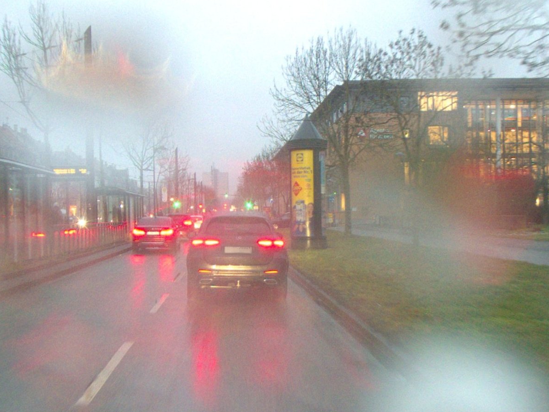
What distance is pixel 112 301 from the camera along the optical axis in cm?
1375

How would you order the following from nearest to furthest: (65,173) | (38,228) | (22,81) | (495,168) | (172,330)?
(172,330) → (38,228) → (22,81) → (65,173) → (495,168)

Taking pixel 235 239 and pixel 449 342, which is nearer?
pixel 449 342

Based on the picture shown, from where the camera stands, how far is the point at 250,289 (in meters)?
12.9

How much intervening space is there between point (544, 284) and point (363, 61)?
1193 centimetres

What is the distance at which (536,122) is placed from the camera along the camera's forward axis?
138 ft

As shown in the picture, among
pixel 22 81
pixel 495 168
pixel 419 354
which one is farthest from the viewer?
pixel 495 168

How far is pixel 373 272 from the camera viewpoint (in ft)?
58.7

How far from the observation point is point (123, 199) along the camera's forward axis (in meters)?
37.9

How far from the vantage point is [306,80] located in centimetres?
3624

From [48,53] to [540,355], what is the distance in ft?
66.8

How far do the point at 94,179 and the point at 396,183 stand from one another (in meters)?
52.3

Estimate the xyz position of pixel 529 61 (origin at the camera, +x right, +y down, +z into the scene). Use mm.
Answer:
(5082, -2753, 14957)

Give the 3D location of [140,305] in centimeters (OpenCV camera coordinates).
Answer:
(-228, 162, 1266)

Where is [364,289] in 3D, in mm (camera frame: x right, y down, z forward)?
(1705, 1496, 14048)

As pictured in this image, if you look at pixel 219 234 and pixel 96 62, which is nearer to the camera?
pixel 219 234

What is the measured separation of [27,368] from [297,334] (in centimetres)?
601

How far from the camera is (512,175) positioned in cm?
5081

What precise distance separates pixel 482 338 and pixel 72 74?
18.0 m

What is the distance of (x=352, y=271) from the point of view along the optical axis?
1759cm

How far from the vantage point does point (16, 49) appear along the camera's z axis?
23247mm

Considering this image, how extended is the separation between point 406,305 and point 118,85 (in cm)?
2673

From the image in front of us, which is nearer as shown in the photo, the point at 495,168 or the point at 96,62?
the point at 96,62
